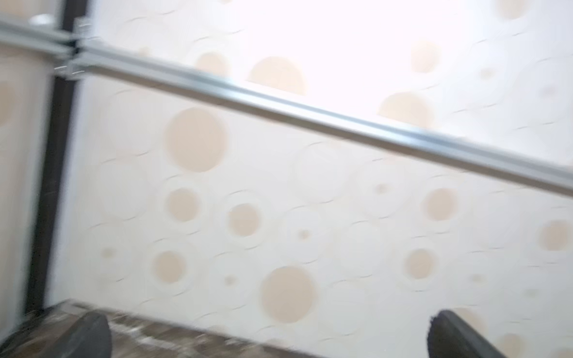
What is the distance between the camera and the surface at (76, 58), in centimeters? Roughly 46.1 cm
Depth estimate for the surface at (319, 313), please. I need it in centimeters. Roughly 63.7 cm
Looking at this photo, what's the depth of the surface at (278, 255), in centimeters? Roughly 60.6 cm
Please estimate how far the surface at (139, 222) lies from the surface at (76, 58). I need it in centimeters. Roughly 27.1 cm
